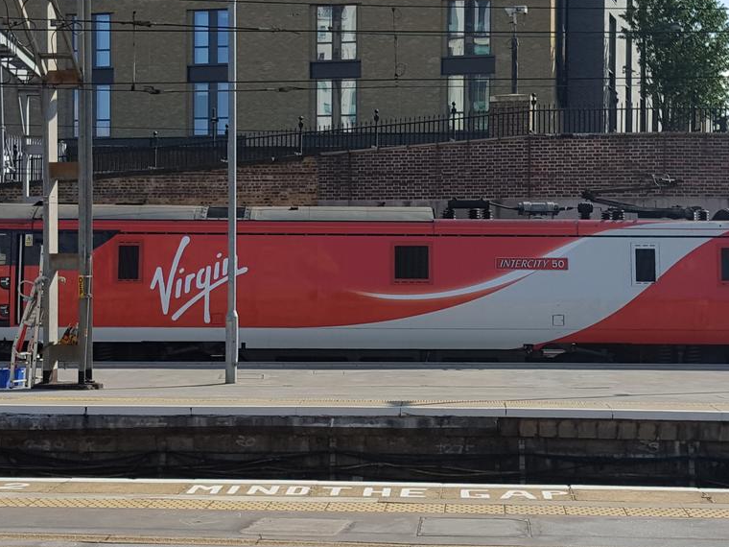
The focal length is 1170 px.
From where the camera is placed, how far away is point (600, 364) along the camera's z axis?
79.1ft

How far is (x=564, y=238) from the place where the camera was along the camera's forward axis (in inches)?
977

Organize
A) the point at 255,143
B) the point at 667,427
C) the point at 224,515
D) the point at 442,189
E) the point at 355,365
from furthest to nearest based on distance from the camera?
1. the point at 255,143
2. the point at 442,189
3. the point at 355,365
4. the point at 667,427
5. the point at 224,515

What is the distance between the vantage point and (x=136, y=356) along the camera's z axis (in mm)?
25382

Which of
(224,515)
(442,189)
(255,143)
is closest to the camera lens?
(224,515)

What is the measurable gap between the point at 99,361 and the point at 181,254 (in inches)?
118

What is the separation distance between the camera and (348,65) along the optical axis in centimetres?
4761

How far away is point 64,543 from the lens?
11.0 metres

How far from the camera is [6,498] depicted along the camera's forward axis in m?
13.1

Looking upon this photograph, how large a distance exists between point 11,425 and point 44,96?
243 inches

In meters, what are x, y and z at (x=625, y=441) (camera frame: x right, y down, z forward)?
(3.69, 2.38, 16.45)

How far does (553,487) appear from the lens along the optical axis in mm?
13716

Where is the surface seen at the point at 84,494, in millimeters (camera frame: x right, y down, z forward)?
(-3173, 2510, 13299)

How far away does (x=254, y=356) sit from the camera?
25506 mm

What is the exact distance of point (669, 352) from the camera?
25.3 m

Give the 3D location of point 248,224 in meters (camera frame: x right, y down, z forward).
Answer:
(-2.45, -1.05, 24.79)

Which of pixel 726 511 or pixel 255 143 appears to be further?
pixel 255 143

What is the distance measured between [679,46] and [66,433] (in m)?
37.7

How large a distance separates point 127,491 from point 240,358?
39.1 feet

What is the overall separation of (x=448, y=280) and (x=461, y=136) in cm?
1527

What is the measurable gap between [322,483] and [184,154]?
79.4ft

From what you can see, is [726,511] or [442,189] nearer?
[726,511]

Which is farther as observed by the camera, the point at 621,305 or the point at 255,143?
the point at 255,143
